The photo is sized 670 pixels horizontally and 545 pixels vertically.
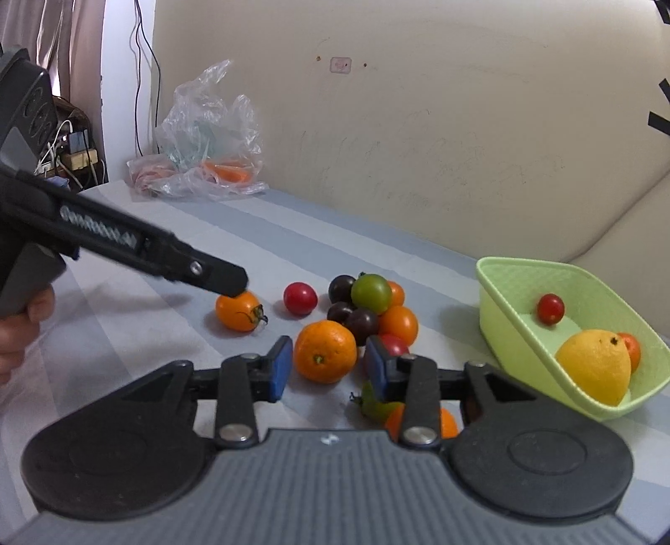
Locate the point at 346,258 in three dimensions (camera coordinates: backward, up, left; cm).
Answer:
(-31.1, 1.4, -1.7)

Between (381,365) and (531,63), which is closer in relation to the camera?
(381,365)

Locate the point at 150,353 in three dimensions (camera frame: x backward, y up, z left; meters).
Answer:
(-0.178, -0.053, 0.118)

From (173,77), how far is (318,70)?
1.261 ft

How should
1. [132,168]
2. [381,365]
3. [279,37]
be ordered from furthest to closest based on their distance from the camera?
[132,168] > [279,37] > [381,365]

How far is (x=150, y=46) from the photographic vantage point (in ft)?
1.640

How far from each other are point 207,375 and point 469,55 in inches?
15.20

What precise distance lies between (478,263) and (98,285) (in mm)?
324

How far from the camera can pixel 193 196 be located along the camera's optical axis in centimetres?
41.3

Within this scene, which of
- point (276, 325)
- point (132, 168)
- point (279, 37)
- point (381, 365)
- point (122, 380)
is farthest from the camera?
point (132, 168)

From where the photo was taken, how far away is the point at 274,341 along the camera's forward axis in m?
0.201

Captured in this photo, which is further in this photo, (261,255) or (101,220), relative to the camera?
(261,255)

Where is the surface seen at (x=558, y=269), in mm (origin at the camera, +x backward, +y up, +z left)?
(-245, 3, -223)

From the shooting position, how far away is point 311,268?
11.27 inches

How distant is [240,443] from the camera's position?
0.179 ft

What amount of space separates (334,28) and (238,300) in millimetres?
382

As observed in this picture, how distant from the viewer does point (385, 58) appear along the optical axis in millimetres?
321

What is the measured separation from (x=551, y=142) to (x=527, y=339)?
25.1 centimetres

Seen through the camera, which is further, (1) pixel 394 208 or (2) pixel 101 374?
(1) pixel 394 208

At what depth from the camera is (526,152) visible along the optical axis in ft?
0.927

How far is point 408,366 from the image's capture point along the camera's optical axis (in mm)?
93

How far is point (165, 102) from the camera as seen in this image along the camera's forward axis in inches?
22.19
